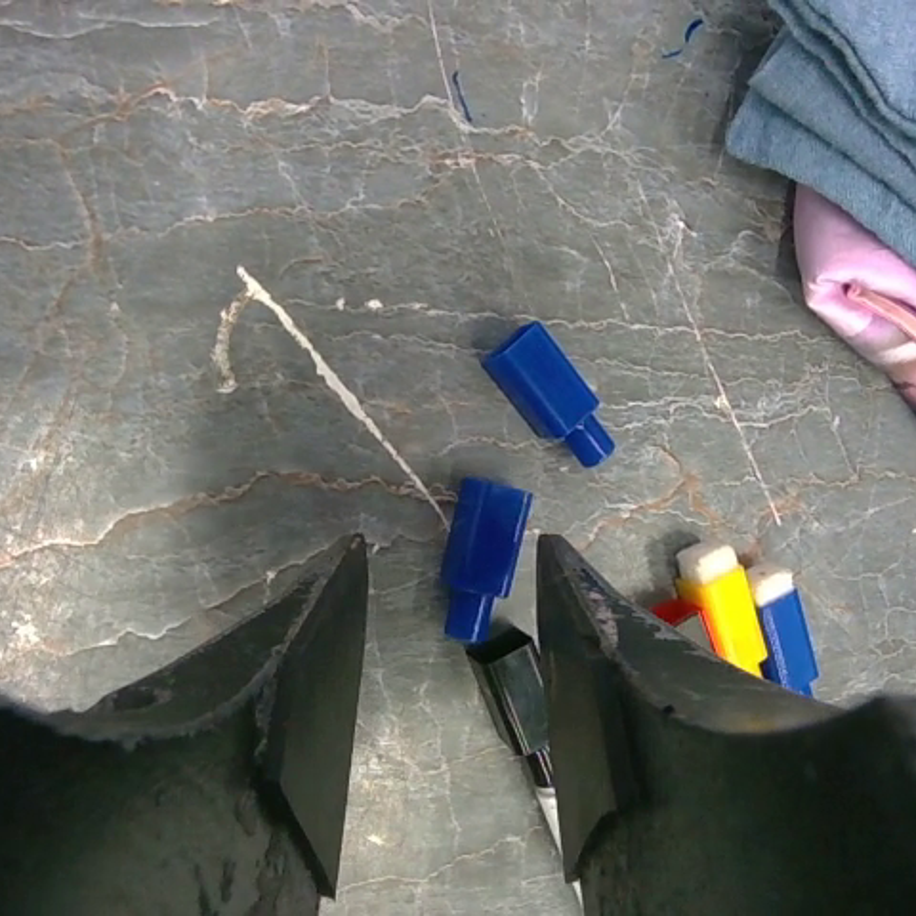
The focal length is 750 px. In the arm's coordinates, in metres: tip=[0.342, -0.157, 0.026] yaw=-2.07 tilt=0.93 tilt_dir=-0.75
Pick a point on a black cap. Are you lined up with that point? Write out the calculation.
Black cap: pixel (512, 691)
Spot straight below the gripper: (439, 549)
Error right in the picture ≈ 0.015 m
Error up in the picture ≈ -0.029 m
Picture right, in the arm's axes = (cos(yaw), sin(yaw)) = (cos(-2.07), sin(-2.07)) = (-0.479, -0.878)
Picture up, in the arm's axes = (-sin(yaw), cos(yaw)) = (0.878, -0.479)
Move = error right · picture right + error up · picture up = 0.015 · (-0.479, -0.878) + (-0.029) · (0.878, -0.479) = (-0.033, 0.001) m
New position = tip + move = (0.342, -0.157) + (-0.033, 0.001) = (0.309, -0.156) m
Length of the move = √((-0.033)² + 0.001²) = 0.033 m
Lined up (within 0.02 m)? 0.033 ≥ 0.02, so no
